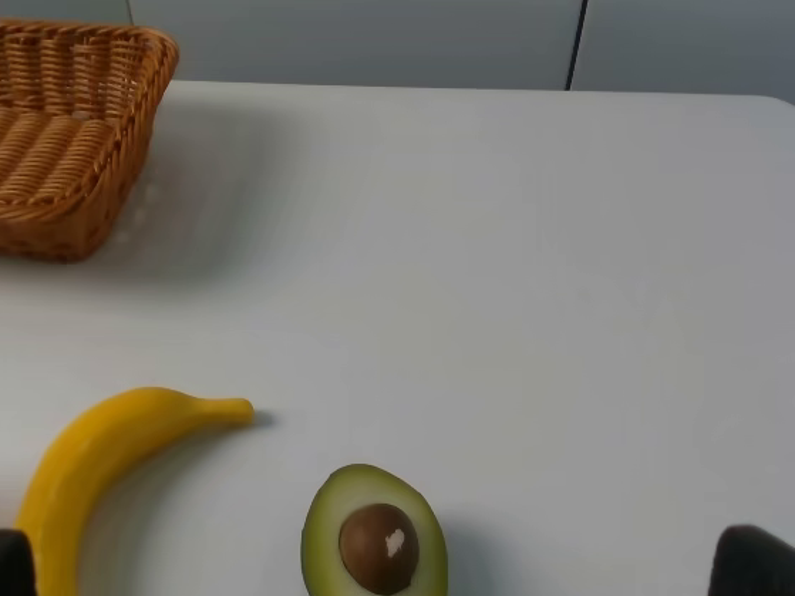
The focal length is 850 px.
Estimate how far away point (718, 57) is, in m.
0.692
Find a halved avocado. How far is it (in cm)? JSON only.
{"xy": [373, 538], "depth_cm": 35.8}
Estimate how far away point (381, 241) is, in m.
0.545
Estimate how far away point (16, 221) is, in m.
0.475
